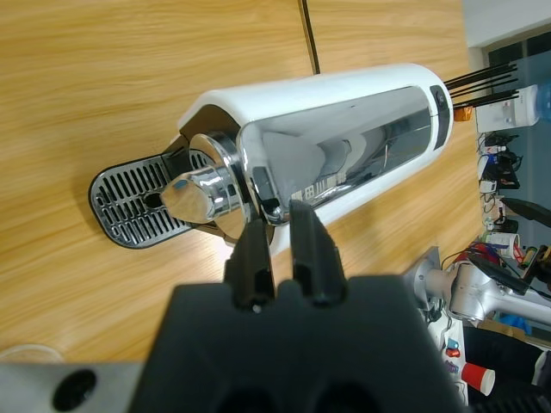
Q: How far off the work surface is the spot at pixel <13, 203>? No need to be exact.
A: 0.00 m
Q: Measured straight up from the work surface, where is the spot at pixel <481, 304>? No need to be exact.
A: 0.15 m
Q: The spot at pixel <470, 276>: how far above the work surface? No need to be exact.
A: 0.13 m
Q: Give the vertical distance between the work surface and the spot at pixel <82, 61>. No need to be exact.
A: 0.00 m
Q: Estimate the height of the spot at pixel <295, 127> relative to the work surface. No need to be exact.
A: 0.21 m
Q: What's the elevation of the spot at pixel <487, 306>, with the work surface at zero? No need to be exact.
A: 0.16 m
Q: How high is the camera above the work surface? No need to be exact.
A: 0.32 m
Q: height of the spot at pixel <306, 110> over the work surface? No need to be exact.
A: 0.20 m
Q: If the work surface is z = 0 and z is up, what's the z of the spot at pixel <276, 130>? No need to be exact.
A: 0.20 m
